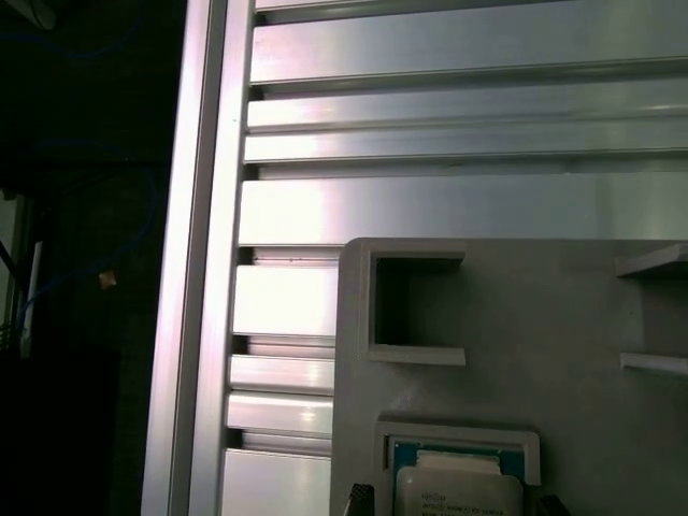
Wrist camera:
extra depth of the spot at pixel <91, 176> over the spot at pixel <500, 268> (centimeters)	89.0
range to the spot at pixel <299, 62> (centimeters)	19.6
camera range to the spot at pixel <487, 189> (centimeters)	17.7
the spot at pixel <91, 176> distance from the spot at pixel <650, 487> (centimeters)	121.2
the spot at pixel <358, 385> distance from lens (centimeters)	17.1
